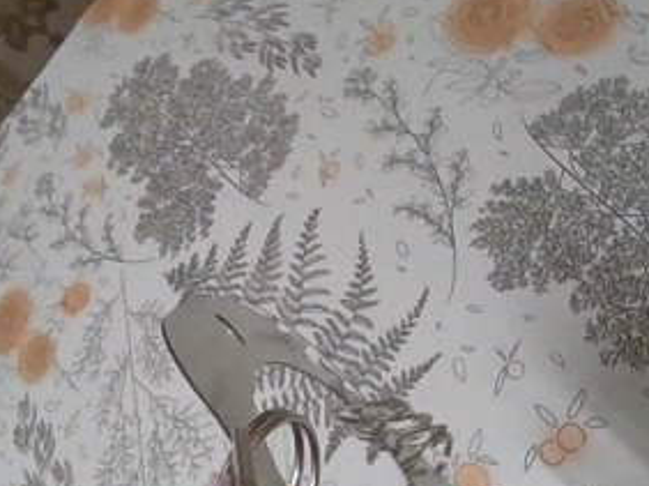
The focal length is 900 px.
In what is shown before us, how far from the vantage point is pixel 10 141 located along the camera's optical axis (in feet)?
1.895

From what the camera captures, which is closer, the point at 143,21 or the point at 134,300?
the point at 134,300

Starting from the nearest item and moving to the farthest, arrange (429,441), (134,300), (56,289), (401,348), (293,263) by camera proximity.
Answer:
(429,441) < (401,348) < (293,263) < (134,300) < (56,289)

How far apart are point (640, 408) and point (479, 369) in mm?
58

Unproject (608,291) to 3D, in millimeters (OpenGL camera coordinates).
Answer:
(96, -17, -320)

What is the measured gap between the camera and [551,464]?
0.305 m

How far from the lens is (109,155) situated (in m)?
0.511

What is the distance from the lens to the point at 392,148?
39.9 centimetres

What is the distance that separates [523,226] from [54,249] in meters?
0.278

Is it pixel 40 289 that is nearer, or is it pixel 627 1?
pixel 627 1

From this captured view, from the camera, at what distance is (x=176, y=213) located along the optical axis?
0.458 meters

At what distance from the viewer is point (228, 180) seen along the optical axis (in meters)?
0.447

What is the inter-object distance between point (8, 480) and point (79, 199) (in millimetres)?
163

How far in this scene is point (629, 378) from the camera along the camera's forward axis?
30.4cm

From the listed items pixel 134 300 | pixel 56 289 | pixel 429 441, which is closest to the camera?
pixel 429 441

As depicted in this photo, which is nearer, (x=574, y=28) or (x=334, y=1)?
(x=574, y=28)

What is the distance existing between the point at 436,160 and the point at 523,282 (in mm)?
71

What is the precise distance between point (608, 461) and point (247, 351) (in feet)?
0.527

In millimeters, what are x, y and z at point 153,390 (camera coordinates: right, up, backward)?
(-81, -70, -417)

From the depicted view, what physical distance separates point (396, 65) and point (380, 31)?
0.081ft

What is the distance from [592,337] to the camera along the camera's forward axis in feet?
1.038

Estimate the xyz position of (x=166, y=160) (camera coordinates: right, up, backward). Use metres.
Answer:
(-0.085, 0.044, -0.481)

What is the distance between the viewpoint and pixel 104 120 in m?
0.528
